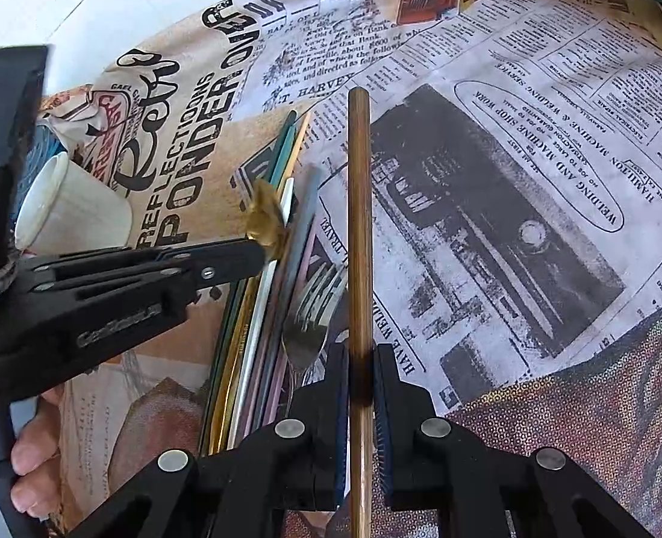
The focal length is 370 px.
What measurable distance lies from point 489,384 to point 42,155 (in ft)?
1.945

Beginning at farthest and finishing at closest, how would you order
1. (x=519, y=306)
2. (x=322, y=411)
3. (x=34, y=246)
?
(x=34, y=246), (x=519, y=306), (x=322, y=411)

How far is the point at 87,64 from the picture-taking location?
0.397 metres

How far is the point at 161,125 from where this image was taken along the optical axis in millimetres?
363

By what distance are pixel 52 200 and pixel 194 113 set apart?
16.8cm

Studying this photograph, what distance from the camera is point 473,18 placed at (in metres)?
0.229

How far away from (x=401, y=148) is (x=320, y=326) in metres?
0.111

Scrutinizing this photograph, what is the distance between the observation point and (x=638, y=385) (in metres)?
0.113

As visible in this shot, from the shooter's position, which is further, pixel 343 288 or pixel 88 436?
pixel 88 436

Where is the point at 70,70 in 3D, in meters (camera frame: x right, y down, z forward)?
(-0.405, -0.297, 0.403)

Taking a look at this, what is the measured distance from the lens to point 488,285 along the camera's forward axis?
0.161m

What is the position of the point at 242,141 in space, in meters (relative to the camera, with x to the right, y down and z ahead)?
(-0.071, -0.101, 0.279)

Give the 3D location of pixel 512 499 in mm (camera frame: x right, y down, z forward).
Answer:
(38, 49, 61)

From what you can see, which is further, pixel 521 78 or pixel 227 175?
pixel 227 175

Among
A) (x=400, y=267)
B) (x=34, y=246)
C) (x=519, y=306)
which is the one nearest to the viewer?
(x=519, y=306)

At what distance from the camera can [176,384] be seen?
0.723 ft

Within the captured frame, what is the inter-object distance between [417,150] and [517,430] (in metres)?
0.156

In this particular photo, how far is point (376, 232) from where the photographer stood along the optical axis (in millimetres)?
195

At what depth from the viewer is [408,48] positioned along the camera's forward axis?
9.47 inches

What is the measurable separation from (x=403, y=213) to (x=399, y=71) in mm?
119

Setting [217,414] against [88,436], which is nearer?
[217,414]

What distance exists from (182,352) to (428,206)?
17.7cm

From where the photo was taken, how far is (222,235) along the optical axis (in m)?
0.248
